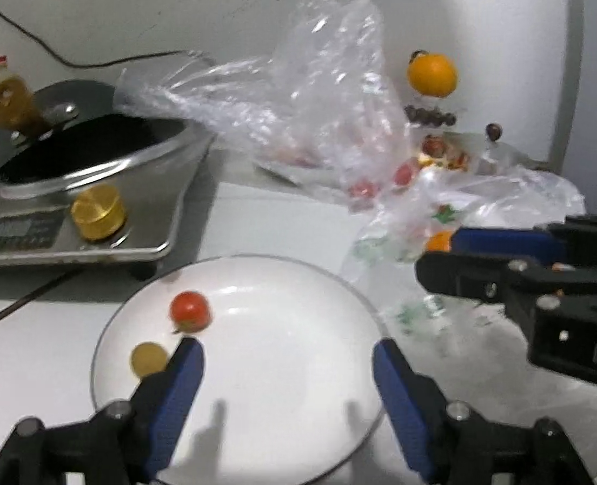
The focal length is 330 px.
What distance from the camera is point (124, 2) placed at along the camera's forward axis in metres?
0.448

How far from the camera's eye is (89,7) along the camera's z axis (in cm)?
43.1

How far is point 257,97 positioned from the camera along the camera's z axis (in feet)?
1.387

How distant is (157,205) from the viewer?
0.230m

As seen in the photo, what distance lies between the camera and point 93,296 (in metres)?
0.250

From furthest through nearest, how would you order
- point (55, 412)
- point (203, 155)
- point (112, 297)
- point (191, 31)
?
point (191, 31) → point (203, 155) → point (112, 297) → point (55, 412)

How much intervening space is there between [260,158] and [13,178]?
12.15 inches

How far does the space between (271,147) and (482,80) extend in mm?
616

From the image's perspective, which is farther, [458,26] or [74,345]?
[458,26]

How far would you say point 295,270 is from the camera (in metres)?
0.243

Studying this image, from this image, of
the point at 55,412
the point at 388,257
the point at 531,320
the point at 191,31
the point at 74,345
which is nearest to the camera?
the point at 531,320

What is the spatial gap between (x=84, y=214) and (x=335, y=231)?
9.58 inches

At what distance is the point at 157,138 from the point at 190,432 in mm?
298

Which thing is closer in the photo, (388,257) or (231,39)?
(388,257)

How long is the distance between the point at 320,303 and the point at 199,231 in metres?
0.176

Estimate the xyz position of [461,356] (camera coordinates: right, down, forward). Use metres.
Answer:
(0.118, 0.080, 0.207)

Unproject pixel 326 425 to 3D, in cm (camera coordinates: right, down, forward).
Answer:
(1.6, 9.9, 16.0)

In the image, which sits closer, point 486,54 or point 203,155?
point 203,155

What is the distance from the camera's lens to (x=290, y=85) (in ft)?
1.081

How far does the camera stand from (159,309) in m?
0.215

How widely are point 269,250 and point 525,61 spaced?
2.831ft

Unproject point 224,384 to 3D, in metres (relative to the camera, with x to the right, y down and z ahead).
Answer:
(-0.044, 0.086, 0.184)

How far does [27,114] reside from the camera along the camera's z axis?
0.162 m
